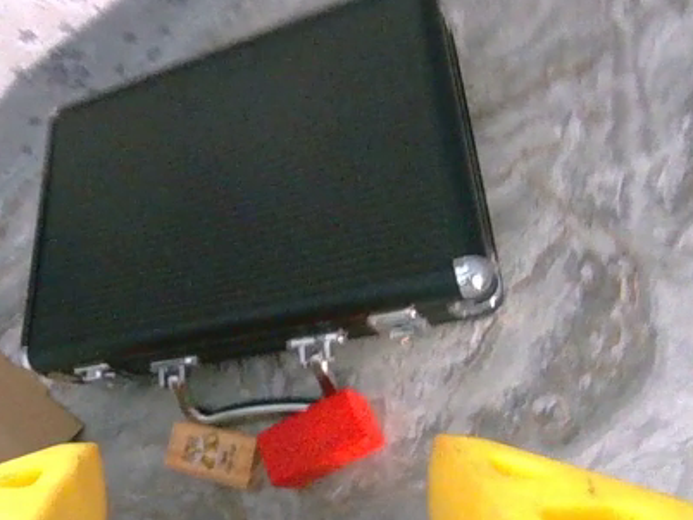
The vertical direction in the picture that takes the wooden tag to the black case @ (274,191) is up.
In this shot, the vertical image direction of the black case @ (274,191) with respect to the red block @ (328,436) is up.
The correct sideways move for the gripper to avoid the wooden tag is to the right.
Sideways direction for the red block @ (328,436) to reach alignment with the gripper, in image terms: left.
